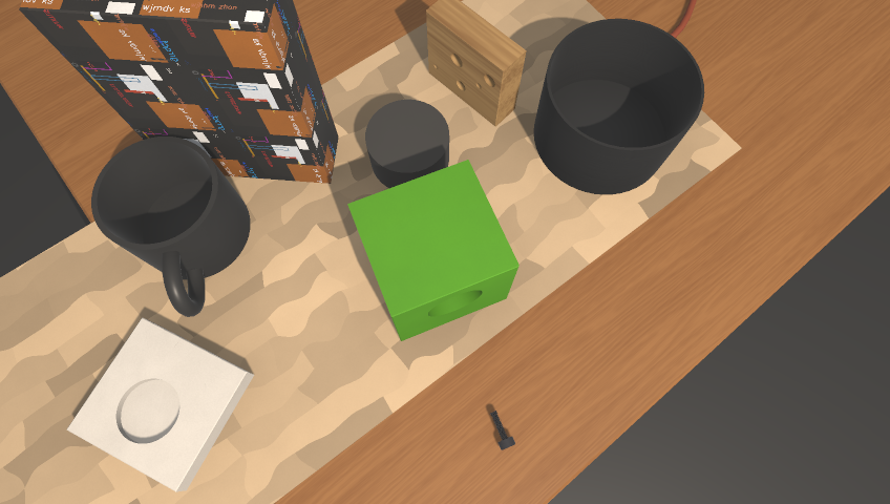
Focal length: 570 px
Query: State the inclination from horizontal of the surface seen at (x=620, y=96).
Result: about 0 deg
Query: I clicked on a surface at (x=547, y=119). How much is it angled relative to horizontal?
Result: about 89 deg
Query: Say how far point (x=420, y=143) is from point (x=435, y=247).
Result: about 3.7 inches
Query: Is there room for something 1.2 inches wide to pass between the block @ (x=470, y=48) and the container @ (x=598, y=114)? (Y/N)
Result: N
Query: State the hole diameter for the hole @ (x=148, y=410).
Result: about 1.5 inches
